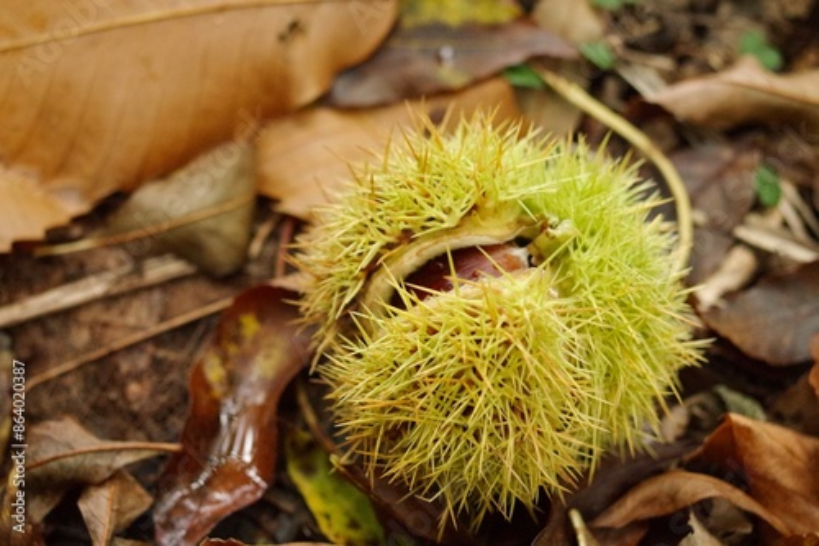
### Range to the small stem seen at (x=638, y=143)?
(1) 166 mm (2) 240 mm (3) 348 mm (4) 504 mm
2

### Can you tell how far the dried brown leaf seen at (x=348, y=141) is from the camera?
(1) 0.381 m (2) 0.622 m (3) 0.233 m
3

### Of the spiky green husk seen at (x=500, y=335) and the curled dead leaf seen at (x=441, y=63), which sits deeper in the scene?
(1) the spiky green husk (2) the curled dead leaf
2

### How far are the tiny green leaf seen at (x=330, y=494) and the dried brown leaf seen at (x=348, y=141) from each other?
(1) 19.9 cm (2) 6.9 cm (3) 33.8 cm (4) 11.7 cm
2

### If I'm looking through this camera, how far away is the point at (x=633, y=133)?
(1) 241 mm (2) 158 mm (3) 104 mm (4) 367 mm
1

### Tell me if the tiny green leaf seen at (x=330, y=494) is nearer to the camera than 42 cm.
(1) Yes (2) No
1

